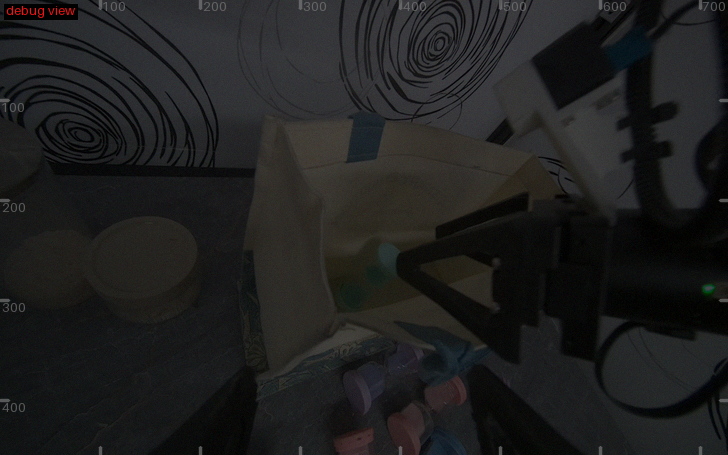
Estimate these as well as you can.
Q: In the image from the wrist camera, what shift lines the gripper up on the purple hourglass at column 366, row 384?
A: 0.6 centimetres to the right / 18.1 centimetres down
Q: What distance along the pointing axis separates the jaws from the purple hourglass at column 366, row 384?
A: 11.6 centimetres
